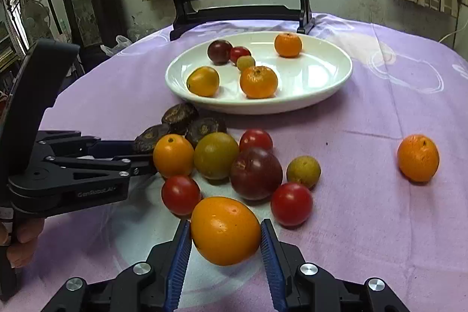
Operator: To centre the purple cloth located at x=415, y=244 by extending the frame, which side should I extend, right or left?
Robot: right
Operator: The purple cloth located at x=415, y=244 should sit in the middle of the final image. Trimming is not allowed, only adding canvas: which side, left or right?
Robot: right
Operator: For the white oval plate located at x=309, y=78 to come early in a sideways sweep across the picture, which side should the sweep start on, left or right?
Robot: right
